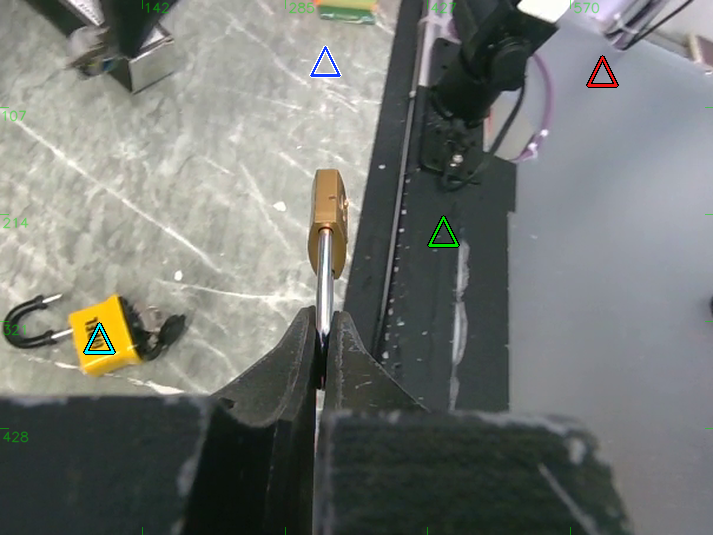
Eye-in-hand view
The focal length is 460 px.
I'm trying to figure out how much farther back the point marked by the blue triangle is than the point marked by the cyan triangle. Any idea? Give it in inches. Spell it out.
Eight inches
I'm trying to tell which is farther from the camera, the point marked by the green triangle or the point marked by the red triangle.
The point marked by the red triangle
